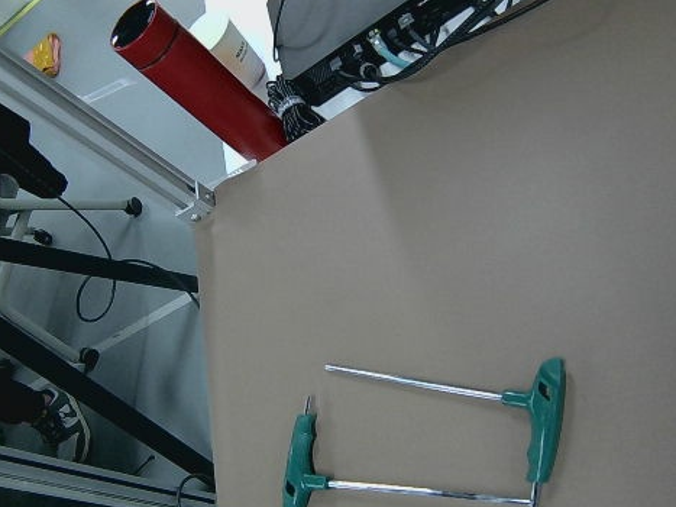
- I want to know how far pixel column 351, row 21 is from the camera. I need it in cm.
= 76.1
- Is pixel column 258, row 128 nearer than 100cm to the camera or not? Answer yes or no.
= yes
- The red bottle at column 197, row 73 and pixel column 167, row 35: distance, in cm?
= 5.1
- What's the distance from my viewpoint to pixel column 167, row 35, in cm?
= 66.0
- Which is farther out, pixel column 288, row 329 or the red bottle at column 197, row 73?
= red bottle at column 197, row 73
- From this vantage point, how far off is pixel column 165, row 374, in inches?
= 70.1
